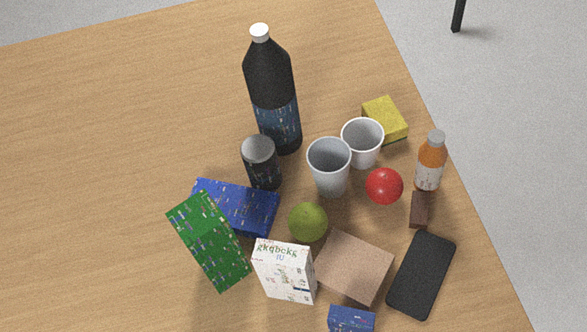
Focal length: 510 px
Quick one: depth of the sponge at (387, 118)? Round it.
Answer:
1.05 meters.
closest to cam between the surface at (48, 83) and the box at (242, 206)?
Answer:
The box at (242, 206).
The surface at (376, 266) is how far from the camera? Round it.
Answer:
0.90 meters.
The surface at (409, 3) and the surface at (331, 266): which of them is farther from the lens?
Answer:
The surface at (409, 3).
Looking at this photo, what's the depth of the surface at (189, 34)? Round it.
Answer:
1.31 meters.
Depth estimate for the surface at (223, 251), please. Round it.
Answer:
0.83 meters.
